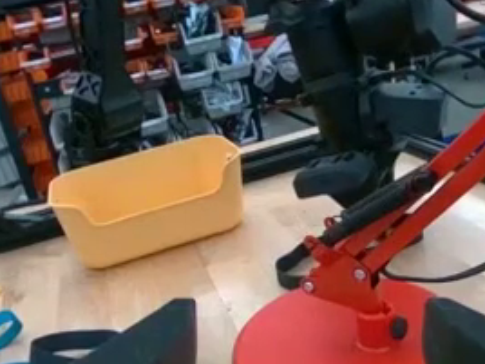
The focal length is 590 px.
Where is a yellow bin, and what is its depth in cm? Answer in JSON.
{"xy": [136, 192], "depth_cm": 69.9}
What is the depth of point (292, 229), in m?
0.603
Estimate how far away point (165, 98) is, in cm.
228.8
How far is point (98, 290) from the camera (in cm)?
55.9
